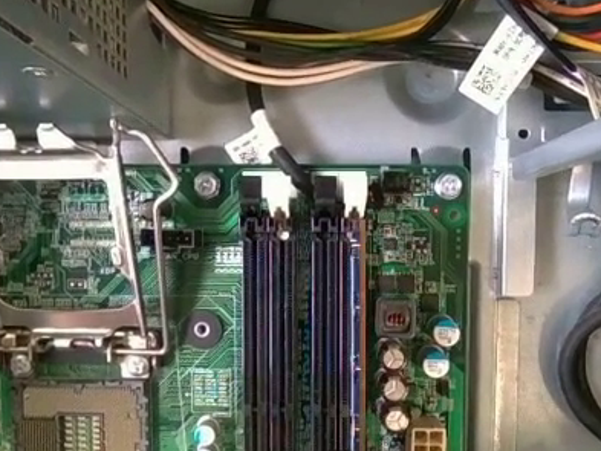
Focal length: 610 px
lens-to-spot at (324,37) distance ... 18.3 cm
lens-to-spot at (465,349) distance ... 17.9 cm
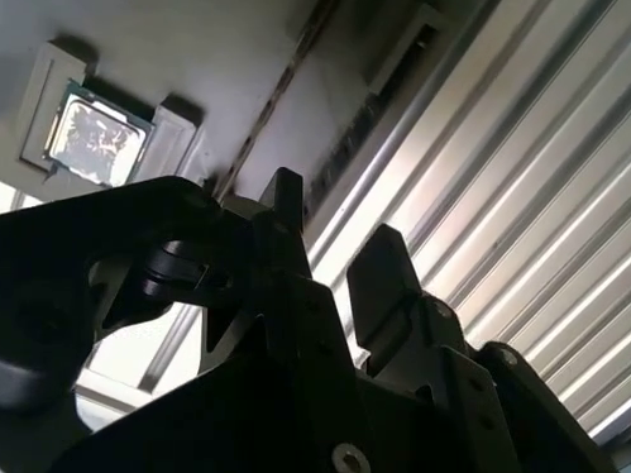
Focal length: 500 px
lens-to-spot at (158,168) distance ... 21.3 cm
lens-to-spot at (554,141) distance ... 22.6 cm
